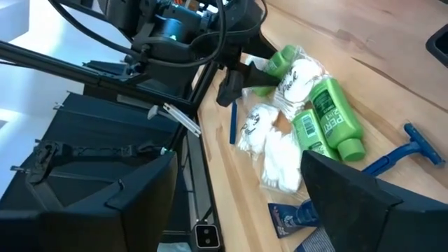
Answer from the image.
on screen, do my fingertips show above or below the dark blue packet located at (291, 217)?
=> Above.
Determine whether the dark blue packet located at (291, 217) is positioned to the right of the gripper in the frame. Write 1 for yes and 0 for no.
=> 1
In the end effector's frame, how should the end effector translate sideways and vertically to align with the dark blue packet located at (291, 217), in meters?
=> 0.067 meters right; 0.133 meters down.
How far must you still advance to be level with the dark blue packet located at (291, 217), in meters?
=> 0.109 meters forward.
